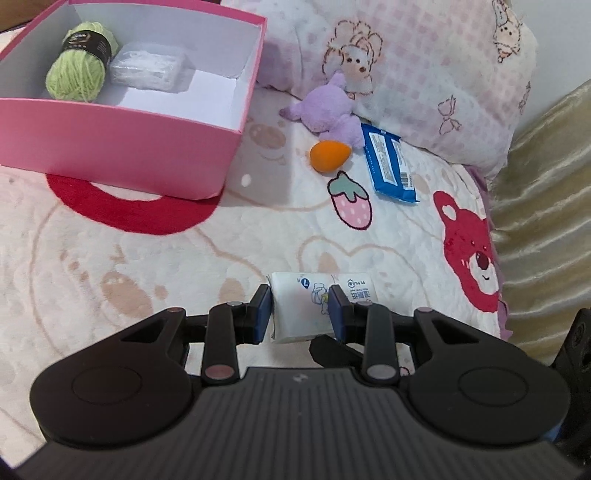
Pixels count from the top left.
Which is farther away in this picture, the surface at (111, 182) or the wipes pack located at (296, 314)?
That would be the surface at (111, 182).
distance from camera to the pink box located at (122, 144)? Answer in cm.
17 cm.
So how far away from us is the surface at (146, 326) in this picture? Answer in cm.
8 cm.
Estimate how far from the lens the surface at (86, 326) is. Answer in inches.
Maybe 7 in.
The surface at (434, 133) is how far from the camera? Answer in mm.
437 mm or so.
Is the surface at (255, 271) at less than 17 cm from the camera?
no
